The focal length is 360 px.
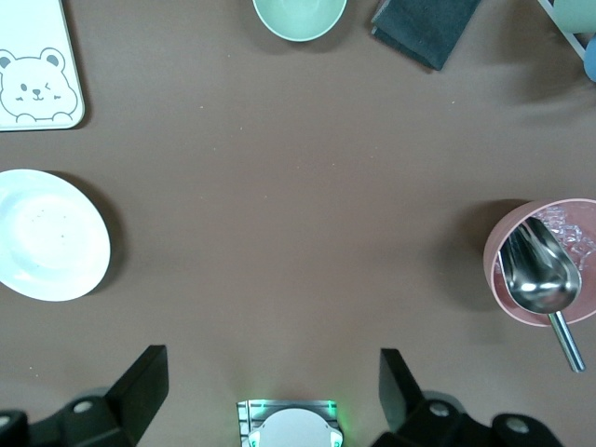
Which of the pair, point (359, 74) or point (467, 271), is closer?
point (359, 74)

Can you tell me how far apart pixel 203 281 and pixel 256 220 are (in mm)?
149

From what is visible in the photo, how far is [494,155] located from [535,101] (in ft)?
0.298

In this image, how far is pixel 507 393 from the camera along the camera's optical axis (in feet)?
2.265

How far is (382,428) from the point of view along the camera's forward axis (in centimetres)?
72.5

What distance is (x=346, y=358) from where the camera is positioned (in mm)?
673

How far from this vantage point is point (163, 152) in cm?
55.9

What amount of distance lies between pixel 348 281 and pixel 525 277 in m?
0.267

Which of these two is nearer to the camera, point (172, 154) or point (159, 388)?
point (159, 388)

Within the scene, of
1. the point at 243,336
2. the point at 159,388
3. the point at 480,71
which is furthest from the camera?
the point at 243,336

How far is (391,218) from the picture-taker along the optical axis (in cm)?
58.5

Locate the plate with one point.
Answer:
(47, 235)

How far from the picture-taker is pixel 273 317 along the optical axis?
648mm

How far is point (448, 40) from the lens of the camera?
1.590 ft

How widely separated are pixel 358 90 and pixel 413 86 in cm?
8.1

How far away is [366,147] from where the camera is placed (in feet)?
1.806

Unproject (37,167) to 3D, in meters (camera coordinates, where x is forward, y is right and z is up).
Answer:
(0.570, -0.420, 0.092)

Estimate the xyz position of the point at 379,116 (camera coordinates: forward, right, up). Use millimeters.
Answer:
(536, 118, 161)
